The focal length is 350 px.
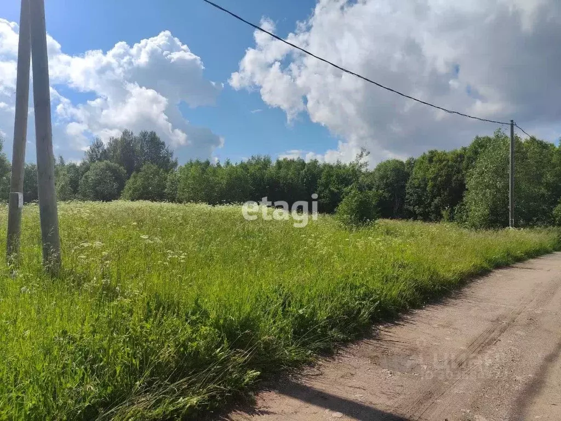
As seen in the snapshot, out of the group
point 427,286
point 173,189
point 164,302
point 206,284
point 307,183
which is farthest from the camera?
point 307,183

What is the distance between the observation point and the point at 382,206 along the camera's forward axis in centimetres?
5484

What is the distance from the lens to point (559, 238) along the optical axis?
60.3 ft

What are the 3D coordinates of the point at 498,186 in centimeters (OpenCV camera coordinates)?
(1522, -170, 2411)

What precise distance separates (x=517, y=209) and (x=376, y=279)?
2568cm

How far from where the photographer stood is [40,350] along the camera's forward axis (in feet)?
8.49

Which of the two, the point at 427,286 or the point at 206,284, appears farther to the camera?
the point at 427,286

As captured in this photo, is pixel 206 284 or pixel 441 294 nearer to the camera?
pixel 206 284

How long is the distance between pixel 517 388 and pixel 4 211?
12973 millimetres

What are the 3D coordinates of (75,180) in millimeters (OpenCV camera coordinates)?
(-35937, -5340, 60719)

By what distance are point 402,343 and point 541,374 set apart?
1.35m

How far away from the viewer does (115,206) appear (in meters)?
14.7

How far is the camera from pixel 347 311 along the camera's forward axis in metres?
4.59

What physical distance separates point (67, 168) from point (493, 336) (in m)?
72.7

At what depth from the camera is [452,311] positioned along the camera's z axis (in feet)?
18.4

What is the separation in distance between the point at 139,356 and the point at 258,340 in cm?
116

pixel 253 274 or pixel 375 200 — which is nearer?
pixel 253 274

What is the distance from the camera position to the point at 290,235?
9.53 meters

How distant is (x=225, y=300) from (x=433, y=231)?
12.3 metres

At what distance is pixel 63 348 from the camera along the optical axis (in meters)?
2.62

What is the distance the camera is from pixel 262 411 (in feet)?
8.90

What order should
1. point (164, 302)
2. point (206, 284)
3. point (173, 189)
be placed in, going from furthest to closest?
point (173, 189) → point (206, 284) → point (164, 302)

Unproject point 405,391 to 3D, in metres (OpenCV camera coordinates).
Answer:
(1.12, 1.62, 3.09)
